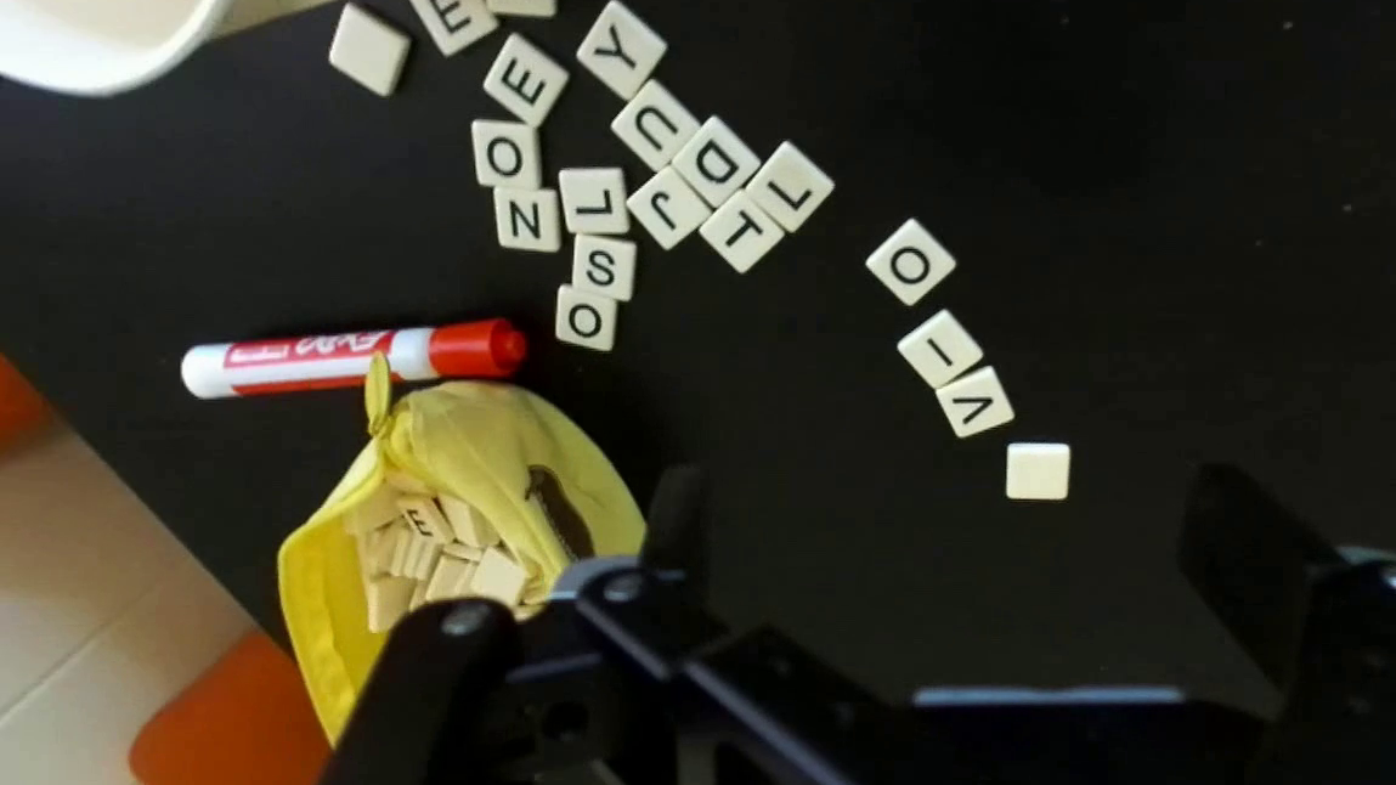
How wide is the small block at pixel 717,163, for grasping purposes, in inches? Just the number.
0.7
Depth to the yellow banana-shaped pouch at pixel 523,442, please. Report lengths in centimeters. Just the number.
27.6
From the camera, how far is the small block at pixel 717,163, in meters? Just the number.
0.256
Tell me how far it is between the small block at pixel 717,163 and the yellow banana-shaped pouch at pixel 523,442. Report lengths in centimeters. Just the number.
10.4
